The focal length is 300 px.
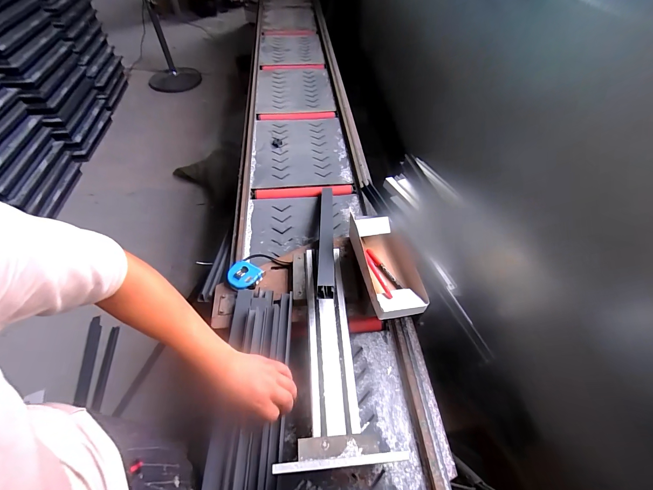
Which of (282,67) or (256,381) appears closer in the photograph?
(256,381)

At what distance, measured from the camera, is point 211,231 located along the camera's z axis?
1.792 m

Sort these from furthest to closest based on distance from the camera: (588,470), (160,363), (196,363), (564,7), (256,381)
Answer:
(564,7), (160,363), (588,470), (256,381), (196,363)

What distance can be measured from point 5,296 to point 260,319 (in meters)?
0.422

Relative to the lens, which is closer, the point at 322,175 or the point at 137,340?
the point at 322,175

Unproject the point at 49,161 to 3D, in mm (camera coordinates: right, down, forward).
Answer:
(-1594, -485, 1746)

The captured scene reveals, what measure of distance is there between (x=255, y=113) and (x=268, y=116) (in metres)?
0.063

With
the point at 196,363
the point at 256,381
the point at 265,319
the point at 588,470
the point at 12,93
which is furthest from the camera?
the point at 12,93

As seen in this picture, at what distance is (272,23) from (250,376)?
2210mm

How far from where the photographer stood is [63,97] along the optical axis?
79.17 inches

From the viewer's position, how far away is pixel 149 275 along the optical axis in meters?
0.390

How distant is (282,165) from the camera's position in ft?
3.391

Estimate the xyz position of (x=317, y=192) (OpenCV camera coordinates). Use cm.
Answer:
(-2.7, -16.5, 94.4)

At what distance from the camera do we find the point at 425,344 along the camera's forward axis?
3.113ft

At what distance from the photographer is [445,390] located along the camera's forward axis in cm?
92.5

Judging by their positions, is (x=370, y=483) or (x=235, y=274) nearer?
(x=370, y=483)

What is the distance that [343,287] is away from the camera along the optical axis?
2.159 ft

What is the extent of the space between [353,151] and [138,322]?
88.8cm

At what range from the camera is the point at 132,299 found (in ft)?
1.258

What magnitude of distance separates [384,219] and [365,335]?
0.261 metres

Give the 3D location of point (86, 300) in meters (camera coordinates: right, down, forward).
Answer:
(-0.255, 0.059, 0.322)

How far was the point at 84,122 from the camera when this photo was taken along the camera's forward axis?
2105mm

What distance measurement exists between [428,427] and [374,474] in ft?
0.436
